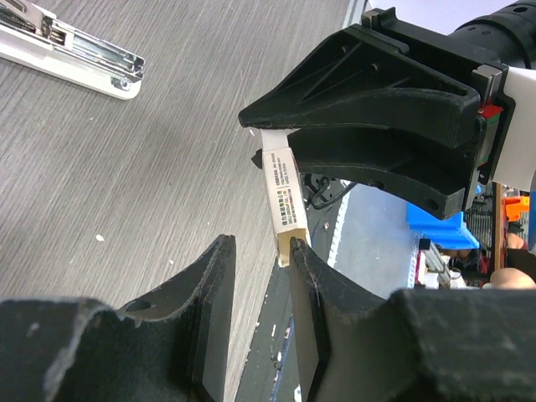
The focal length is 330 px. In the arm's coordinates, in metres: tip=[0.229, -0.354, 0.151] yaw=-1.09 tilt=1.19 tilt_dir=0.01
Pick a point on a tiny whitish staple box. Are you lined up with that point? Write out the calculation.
Tiny whitish staple box: at (286, 197)
Where the gripper would land if it went straight down: (121, 240)
Error right in the picture ≈ 0.009 m
Error up in the picture ≈ 0.021 m
Picture right, in the arm's axes = (cos(yaw), sin(yaw)) = (cos(-1.09), sin(-1.09)) = (0.462, -0.887)
Picture up, in the arm's axes = (-sin(yaw), cos(yaw)) = (0.887, 0.462)
Move = error right × picture right + error up × picture up = 0.009 × (0.462, -0.887) + 0.021 × (0.887, 0.462) = (0.023, 0.002) m
New position = tip + move = (0.229, -0.354) + (0.023, 0.002) = (0.252, -0.352) m
Length of the move = √(0.023² + 0.002²) = 0.023 m
Lined up (within 0.02 m)? 0.023 ≥ 0.02, so no
